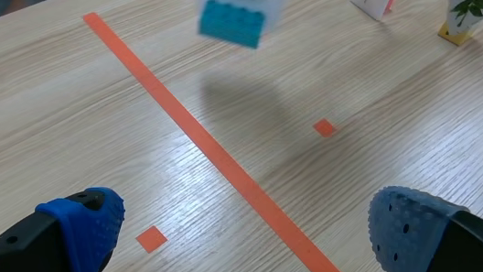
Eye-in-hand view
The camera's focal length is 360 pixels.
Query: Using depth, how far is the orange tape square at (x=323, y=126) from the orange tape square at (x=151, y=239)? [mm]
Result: 219
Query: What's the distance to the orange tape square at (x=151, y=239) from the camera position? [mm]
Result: 318
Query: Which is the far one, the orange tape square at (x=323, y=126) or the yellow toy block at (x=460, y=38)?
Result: yellow toy block
